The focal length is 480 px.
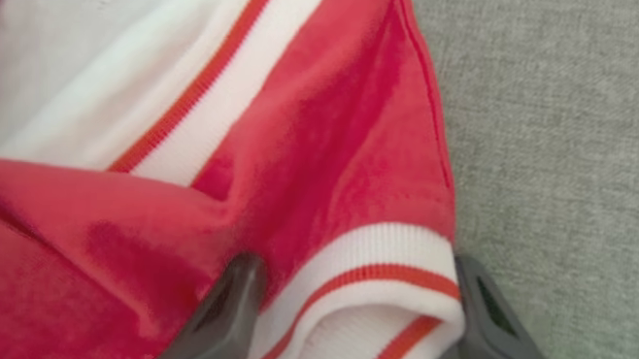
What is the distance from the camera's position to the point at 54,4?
14.1 cm

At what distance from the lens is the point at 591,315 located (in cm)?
8.5

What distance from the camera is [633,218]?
8.9cm

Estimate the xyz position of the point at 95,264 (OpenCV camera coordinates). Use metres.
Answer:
(-0.045, 0.017, 0.100)

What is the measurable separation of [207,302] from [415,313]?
0.123ft

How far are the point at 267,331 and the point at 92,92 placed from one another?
0.071 metres

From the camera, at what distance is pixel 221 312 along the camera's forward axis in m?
0.086

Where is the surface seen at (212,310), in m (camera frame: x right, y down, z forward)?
(-0.019, 0.023, 0.086)

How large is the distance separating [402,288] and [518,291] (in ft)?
0.087

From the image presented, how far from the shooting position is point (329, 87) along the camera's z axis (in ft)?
0.325

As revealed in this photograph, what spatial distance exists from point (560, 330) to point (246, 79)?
0.084 metres

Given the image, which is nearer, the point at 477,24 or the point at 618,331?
the point at 618,331

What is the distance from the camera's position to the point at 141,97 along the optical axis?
11.7 cm

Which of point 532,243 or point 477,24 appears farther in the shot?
point 477,24

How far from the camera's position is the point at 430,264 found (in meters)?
0.082

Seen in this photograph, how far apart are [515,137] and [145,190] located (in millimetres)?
79

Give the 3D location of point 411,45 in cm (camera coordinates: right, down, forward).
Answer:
(1.9, -2.8, 10.1)

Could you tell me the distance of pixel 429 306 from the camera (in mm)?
79

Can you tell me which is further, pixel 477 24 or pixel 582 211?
pixel 477 24

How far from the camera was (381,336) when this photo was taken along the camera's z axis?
8.3cm
